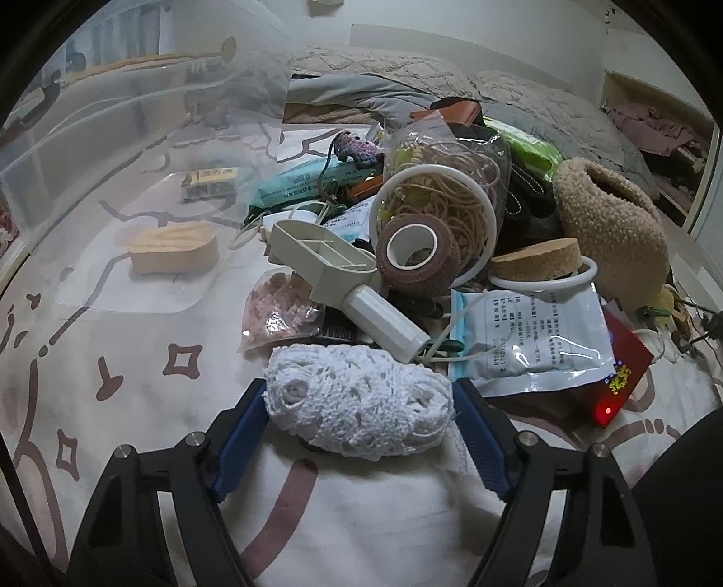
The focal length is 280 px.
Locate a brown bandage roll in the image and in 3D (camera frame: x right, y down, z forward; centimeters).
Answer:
(417, 252), at (3.2, -3.1, 14.9)

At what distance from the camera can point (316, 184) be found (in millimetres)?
261

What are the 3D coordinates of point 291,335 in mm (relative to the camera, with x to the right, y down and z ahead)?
(-33, 13, 134)

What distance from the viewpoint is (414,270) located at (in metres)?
0.140

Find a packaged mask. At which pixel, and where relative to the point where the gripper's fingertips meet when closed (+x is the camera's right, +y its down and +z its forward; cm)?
(528, 339), offset (9.2, -1.9, 0.0)

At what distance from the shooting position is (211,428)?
0.251 ft

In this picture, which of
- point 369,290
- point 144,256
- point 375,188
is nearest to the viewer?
point 369,290

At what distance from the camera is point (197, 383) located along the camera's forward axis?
0.411 ft

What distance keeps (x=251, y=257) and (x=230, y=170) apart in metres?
0.182

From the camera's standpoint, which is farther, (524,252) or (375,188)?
(375,188)

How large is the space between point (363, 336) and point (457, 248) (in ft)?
0.230

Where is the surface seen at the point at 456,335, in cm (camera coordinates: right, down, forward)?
(5.6, 1.5, 15.2)

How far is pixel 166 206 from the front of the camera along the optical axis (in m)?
0.277

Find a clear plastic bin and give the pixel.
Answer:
(113, 113)

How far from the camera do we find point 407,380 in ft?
0.349

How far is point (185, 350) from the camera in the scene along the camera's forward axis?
0.140 m

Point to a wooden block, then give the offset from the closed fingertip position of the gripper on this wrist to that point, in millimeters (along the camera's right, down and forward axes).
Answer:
(174, 246), offset (-151, -87, 57)

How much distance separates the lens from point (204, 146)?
15.12 inches

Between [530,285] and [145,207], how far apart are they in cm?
42.5

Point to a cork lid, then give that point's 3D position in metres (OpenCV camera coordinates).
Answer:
(537, 259), at (0.102, -0.029, 0.134)

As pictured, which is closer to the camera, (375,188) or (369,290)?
(369,290)

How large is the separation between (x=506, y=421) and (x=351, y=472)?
0.069 m
